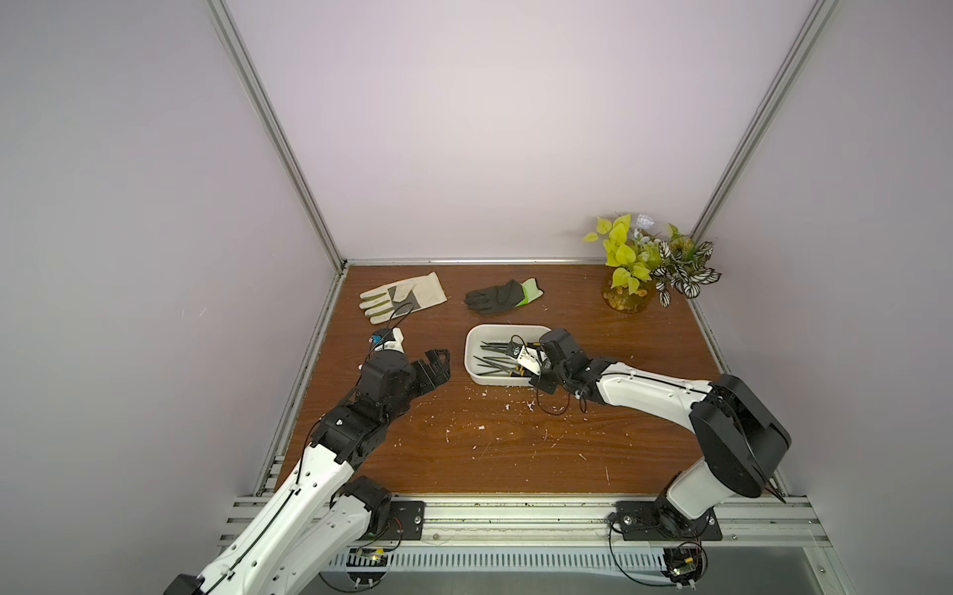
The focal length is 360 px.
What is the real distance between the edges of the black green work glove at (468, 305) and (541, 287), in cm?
24.4
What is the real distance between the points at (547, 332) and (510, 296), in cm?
39.4
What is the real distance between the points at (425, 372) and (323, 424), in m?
0.191
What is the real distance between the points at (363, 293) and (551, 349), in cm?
70.2
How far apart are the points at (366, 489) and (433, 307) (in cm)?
55.8
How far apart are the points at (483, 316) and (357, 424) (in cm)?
60.8
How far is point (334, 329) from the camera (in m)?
1.103
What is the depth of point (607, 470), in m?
0.816
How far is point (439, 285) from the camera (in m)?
1.177
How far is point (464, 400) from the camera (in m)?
0.934
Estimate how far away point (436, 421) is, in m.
0.894
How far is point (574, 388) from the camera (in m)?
0.669
